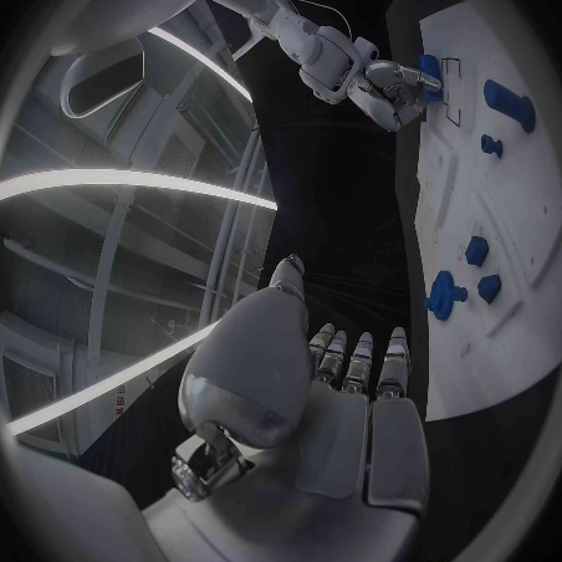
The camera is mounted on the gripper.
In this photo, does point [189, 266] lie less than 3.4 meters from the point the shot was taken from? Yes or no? yes
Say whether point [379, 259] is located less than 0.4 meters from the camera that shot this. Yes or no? no
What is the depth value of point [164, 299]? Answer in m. Roughly 2.02 meters.
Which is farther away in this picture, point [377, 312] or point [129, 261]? Probably point [129, 261].
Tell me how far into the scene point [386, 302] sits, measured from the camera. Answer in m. Depth: 0.88 meters.
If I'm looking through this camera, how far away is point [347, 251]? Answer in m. The depth is 1.21 meters.
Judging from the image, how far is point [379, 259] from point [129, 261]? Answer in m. It's about 2.62 meters.
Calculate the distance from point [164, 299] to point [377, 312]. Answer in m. Somewhere around 2.47 meters.
